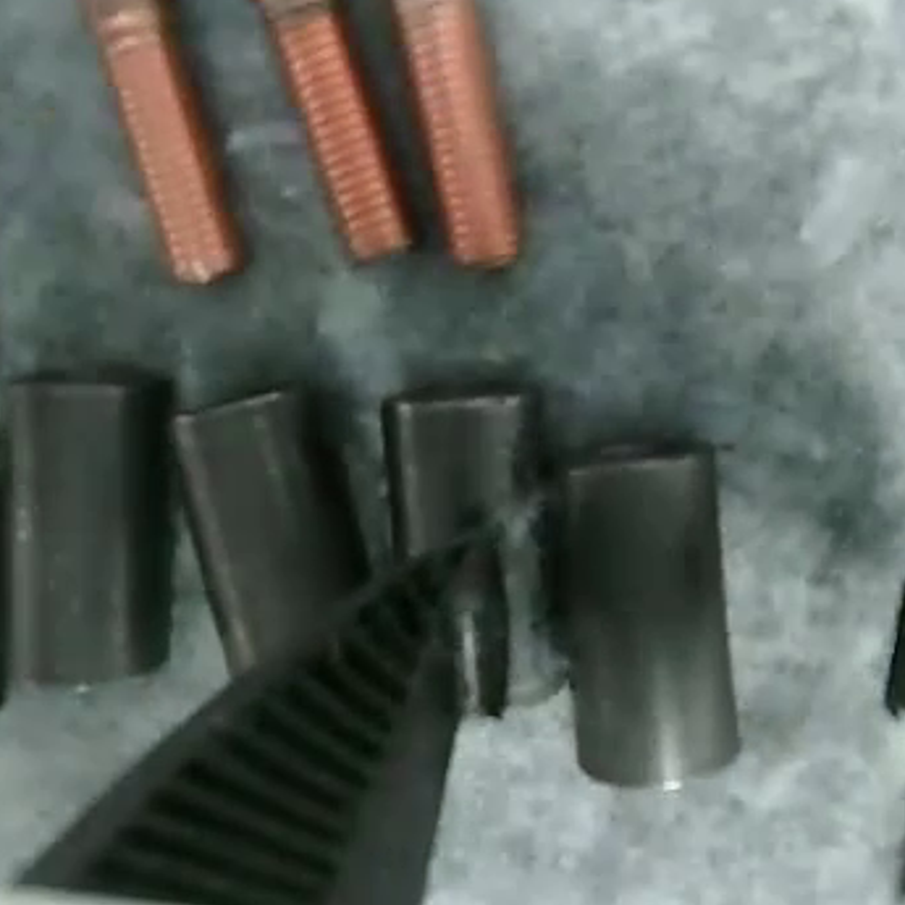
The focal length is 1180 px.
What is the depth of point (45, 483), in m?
0.13
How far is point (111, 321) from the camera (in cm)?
14.3
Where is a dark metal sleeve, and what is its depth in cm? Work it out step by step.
Pixel: (643, 599)
Opposite edges: (630, 453), (661, 785)
Apparent span = √((661 − 630)² + (785 − 453)²) = 333 px
Real span ≈ 3.5 cm
Distance = focal length × real span / apparent span = 1180 × 3.5 / 333 = 12.4 cm
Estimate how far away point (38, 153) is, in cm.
14.3
